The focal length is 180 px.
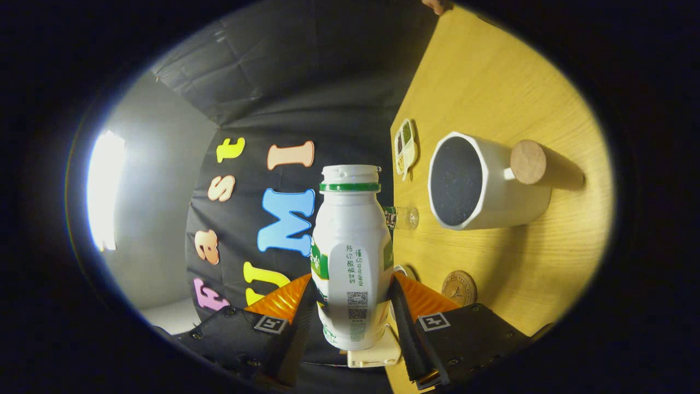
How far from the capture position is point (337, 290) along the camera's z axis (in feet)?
0.336

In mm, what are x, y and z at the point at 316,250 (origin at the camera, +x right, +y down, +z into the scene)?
(-24, 34, 108)

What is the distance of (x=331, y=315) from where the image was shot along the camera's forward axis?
106mm

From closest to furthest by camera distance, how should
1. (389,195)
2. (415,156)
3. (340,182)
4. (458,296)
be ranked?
(340,182) → (458,296) → (415,156) → (389,195)

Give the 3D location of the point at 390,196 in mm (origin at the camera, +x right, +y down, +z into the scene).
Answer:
(164, -39, 823)

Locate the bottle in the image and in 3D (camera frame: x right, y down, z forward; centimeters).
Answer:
(351, 257), at (-0.2, 3.6, 10.1)

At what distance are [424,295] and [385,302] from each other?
3.5 centimetres

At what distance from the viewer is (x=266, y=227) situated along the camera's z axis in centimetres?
79.2

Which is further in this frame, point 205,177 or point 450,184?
point 205,177

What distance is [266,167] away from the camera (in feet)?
2.867

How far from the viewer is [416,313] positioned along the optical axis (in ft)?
0.251

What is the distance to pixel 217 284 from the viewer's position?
70.1 centimetres

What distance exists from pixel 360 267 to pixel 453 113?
347 mm

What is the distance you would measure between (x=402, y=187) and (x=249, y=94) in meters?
1.047

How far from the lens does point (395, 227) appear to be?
15.87 inches

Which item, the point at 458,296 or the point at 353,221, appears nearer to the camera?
the point at 353,221

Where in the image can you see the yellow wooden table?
[492,82]

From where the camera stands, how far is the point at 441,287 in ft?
0.778

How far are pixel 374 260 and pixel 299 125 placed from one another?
3.364 feet
